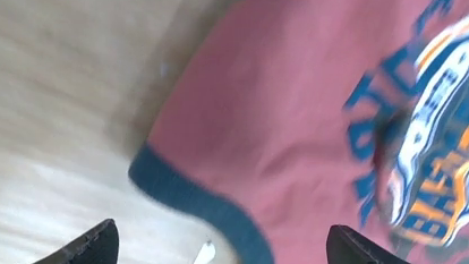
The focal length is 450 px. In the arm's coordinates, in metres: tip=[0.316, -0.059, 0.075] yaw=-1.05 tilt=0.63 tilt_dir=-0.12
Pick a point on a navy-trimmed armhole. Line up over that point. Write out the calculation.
Navy-trimmed armhole: pixel (213, 213)
Spot straight below the gripper: (191, 191)
Error right in the image ≈ 0.011 m
Error up in the image ≈ -0.013 m
Image right, in the arm's axes = (cos(yaw), sin(yaw)) = (cos(-1.05), sin(-1.05)) = (0.498, -0.867)
Image up, in the arm's axes = (-sin(yaw), cos(yaw)) = (0.867, 0.498)
Move = error right · image right + error up · image up = 0.011 · (0.498, -0.867) + (-0.013) · (0.867, 0.498) = (-0.006, -0.016) m
New position = tip + move = (0.316, -0.059) + (-0.006, -0.016) = (0.310, -0.075) m
Length of the move = √((-0.006)² + (-0.016)²) = 0.017 m
Lined up already (within 0.02 m)? 0.017 < 0.02, so yes
